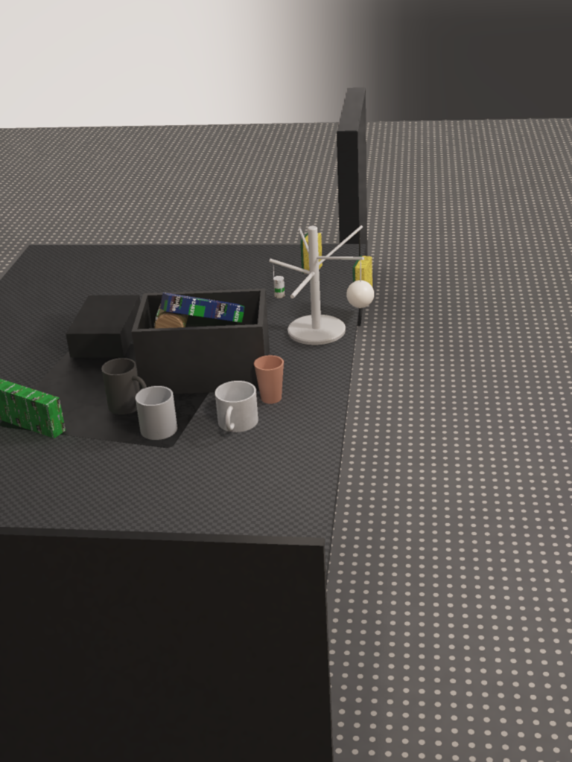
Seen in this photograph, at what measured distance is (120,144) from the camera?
254.10 inches

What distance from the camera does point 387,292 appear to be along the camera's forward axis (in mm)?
4409

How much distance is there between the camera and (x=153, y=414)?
7.175 ft

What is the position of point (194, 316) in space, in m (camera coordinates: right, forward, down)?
(-0.226, 2.491, -0.159)

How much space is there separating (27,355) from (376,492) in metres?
1.199

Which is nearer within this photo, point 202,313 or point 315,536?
point 315,536

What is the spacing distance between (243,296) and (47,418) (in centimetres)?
56.5

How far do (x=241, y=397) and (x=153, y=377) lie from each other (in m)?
0.229

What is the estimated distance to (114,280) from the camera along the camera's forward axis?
2954 mm

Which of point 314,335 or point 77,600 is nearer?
point 77,600

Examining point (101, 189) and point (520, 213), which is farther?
point (101, 189)

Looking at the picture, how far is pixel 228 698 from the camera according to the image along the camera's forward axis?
1847 mm

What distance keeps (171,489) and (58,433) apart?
1.150 feet

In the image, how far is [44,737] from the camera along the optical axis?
1.965m

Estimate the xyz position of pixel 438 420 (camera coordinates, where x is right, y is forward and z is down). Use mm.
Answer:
(532, 3519, 139)

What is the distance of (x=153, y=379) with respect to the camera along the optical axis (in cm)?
236.5

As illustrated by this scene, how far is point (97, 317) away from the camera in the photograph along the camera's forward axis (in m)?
2.598

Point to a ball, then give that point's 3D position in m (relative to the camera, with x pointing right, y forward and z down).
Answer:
(360, 294), at (0.179, 2.434, -0.210)
